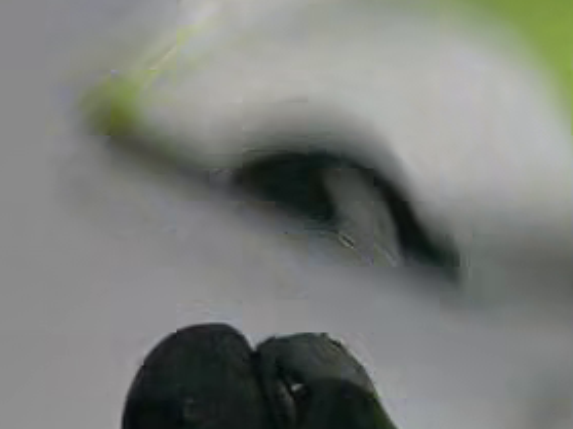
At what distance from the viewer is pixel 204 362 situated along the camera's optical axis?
0.084m

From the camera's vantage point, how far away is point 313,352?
88 millimetres

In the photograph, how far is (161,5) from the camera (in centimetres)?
36.3

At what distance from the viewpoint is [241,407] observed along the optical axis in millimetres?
76

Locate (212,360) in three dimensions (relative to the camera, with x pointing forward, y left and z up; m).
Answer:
(0.085, 0.008, -0.015)

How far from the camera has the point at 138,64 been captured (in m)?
0.337

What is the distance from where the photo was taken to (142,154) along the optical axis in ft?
0.990

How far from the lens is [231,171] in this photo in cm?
26.8

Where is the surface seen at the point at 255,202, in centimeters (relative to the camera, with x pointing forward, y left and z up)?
(25.7, 1.0, 0.3)

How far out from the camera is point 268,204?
0.834 feet

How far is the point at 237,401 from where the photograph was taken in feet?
0.251
